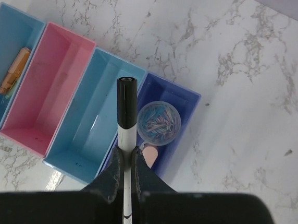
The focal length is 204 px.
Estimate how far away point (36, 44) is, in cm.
26.6
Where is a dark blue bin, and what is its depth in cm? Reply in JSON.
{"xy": [174, 98], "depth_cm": 31.8}
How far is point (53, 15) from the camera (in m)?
0.339
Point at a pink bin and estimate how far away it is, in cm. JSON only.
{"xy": [44, 93], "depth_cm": 32.9}
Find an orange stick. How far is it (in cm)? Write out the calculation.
Pixel: (14, 78)
Opposite edges: (2, 94), (27, 48)
Size in pixels = sqrt((27 - 2)**2 + (94 - 48)**2) = 52 px
True size ~ 8.4 cm
Depth = focal length * true size / size in pixels = 204 * 8.4 / 52 = 33.0 cm
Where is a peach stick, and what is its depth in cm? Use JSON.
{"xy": [149, 154], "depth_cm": 28.5}
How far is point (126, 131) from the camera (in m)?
0.129
